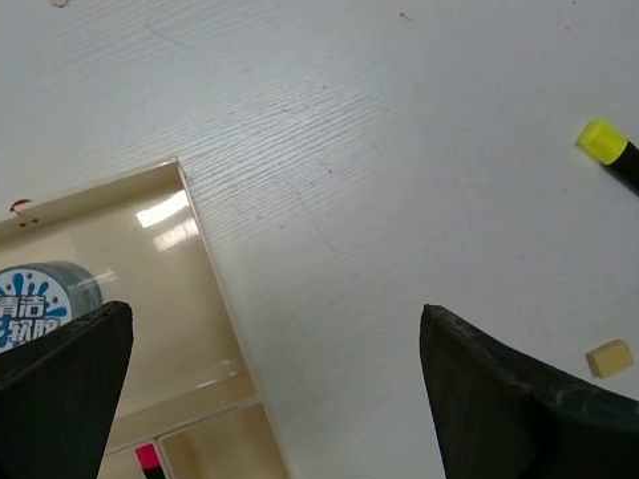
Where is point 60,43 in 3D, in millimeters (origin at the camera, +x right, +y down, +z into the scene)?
(-194, -147, 383)

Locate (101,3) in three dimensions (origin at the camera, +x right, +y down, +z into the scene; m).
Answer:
(-0.164, -0.178, 0.388)

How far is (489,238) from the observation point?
445 mm

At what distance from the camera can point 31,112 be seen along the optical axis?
0.379m

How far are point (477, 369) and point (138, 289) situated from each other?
334mm

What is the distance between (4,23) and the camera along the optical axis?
1.232 ft

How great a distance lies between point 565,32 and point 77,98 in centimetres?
40.3

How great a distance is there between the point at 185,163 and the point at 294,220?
95mm

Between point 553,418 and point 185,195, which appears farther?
point 185,195

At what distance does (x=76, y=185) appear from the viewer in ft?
1.263

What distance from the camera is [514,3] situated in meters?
0.448

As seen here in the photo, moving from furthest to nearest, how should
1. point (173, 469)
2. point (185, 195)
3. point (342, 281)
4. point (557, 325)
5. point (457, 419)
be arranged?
1. point (557, 325)
2. point (342, 281)
3. point (185, 195)
4. point (173, 469)
5. point (457, 419)

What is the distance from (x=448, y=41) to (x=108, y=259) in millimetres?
323

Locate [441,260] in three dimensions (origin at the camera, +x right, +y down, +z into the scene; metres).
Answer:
(0.101, 0.018, 0.437)

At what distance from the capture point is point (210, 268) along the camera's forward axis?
0.400 metres

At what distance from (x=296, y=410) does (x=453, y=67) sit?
308 mm

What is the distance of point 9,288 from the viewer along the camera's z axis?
310 mm

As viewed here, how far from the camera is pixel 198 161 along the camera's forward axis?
40.1 cm

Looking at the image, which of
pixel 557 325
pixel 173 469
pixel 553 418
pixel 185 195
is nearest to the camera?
pixel 553 418

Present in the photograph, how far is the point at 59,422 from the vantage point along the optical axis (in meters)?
0.101

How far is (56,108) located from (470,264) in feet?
1.148

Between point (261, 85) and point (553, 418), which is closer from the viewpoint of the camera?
point (553, 418)

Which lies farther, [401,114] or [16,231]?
[401,114]
